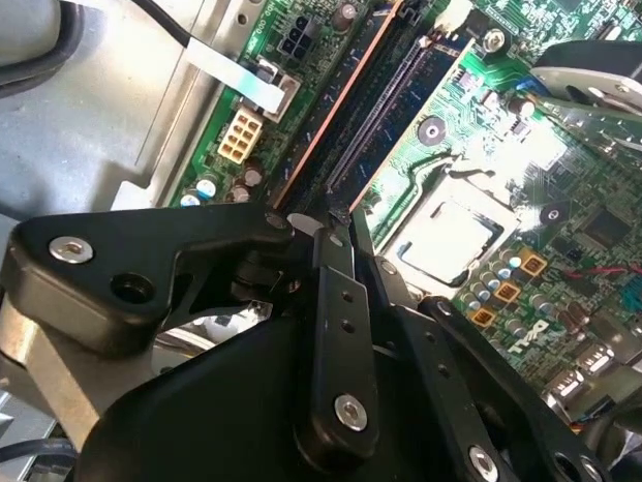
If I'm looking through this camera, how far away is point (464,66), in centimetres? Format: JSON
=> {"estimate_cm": 15.9}
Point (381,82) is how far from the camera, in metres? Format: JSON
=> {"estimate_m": 0.151}
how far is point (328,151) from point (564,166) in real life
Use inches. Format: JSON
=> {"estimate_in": 4.3}
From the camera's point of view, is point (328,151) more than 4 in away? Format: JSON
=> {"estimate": true}
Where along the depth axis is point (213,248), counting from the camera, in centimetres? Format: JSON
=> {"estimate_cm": 9.1}
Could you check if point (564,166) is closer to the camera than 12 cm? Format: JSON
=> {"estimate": false}
